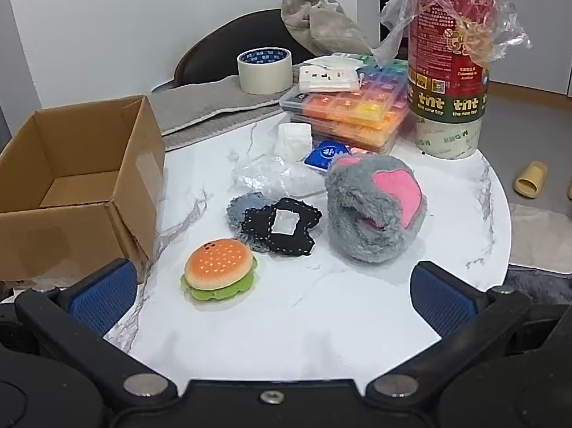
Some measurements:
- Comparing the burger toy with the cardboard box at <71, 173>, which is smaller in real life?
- the burger toy
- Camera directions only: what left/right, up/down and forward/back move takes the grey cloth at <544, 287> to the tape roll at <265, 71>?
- left by 32.8 inches; up by 20.4 inches; back by 16.8 inches
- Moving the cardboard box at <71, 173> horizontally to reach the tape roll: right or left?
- right
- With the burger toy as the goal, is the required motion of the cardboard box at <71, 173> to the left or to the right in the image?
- right
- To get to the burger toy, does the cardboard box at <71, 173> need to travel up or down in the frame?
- down
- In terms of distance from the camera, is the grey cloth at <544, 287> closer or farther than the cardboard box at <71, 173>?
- farther
